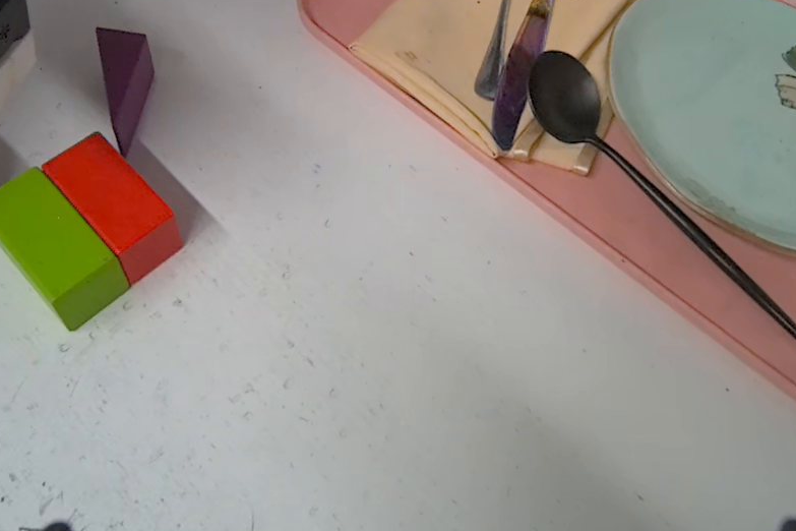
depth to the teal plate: 43 cm
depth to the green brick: 29 cm
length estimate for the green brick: 7 cm
